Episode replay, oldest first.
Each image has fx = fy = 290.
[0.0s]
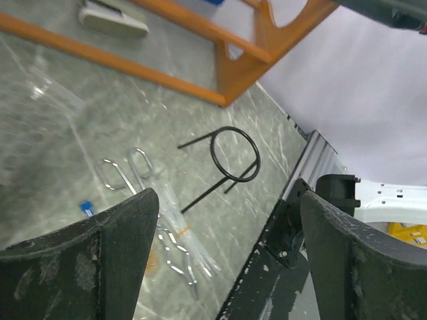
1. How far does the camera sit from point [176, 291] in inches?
15.6
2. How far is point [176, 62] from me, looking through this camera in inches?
22.3
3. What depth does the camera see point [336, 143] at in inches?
29.1
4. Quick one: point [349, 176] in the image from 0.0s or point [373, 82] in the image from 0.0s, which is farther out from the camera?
point [373, 82] in the image from 0.0s
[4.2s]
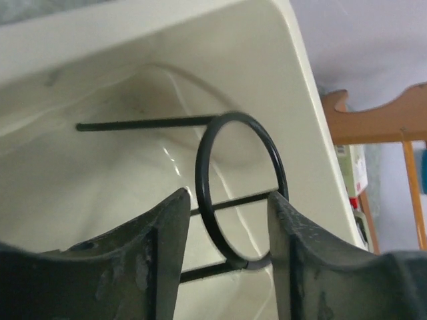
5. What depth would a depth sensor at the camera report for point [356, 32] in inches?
13.2
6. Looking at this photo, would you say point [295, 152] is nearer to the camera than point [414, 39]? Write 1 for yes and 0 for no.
1
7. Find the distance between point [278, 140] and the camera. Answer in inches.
7.7
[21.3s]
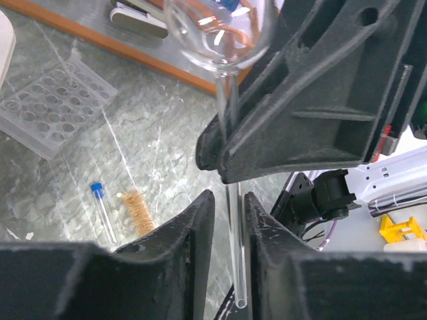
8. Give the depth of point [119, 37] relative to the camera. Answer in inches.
20.1
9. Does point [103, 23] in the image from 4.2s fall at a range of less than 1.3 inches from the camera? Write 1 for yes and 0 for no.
0
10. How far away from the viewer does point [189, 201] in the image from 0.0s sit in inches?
18.3
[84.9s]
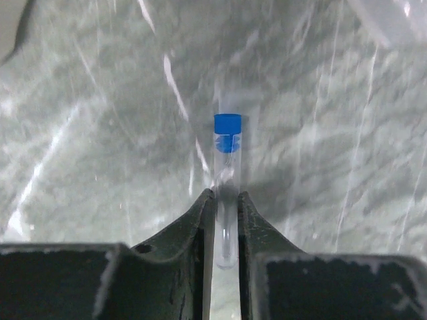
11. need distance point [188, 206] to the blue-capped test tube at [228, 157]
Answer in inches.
1.4
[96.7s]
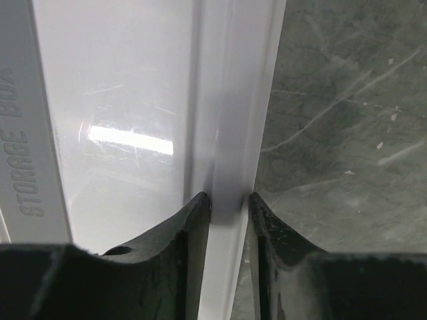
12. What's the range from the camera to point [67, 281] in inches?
1.4
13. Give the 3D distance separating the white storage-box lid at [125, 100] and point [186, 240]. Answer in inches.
3.1
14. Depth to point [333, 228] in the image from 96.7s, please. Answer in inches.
6.6
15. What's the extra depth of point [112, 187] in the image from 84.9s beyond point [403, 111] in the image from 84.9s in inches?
1.1
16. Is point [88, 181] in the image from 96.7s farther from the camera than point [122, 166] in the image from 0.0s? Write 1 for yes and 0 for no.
0
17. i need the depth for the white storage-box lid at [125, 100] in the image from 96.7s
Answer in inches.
5.4
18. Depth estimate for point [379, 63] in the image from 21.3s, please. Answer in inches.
4.7
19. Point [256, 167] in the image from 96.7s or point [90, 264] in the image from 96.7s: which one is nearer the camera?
point [90, 264] in the image from 96.7s
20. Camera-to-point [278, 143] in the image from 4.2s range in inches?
7.8
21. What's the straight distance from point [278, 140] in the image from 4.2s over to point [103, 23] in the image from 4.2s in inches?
5.4
